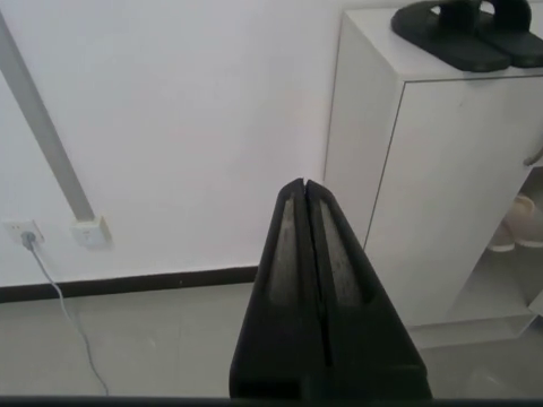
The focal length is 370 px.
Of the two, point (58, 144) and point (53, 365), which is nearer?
point (58, 144)

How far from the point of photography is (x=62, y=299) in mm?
1092

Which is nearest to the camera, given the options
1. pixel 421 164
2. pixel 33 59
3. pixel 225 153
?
pixel 421 164

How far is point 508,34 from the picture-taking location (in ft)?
1.65

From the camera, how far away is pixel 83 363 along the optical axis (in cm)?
98.4

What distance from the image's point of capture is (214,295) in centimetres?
110.8

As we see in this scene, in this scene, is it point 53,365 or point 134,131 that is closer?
point 134,131

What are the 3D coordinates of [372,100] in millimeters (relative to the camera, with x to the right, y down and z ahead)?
(149, -153, 548)

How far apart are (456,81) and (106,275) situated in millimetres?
997

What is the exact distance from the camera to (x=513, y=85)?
46.1cm

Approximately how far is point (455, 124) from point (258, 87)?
38.9 cm

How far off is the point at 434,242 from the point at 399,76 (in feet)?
1.12

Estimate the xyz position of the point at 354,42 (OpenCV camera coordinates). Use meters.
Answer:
(0.135, -0.262, 0.604)

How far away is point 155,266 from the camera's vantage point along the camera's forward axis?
1.06 metres

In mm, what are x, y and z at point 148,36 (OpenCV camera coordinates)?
(-217, -295, 659)

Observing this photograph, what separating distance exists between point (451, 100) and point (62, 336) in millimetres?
1110

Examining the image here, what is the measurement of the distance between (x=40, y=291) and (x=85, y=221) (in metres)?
0.35

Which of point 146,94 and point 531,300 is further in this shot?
point 531,300

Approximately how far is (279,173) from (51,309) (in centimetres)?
79.1

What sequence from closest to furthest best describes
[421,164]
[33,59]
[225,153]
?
[421,164]
[33,59]
[225,153]

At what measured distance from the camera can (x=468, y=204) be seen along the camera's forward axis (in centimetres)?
60.4

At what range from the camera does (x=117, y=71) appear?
27.27 inches

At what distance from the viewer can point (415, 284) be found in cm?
76.1
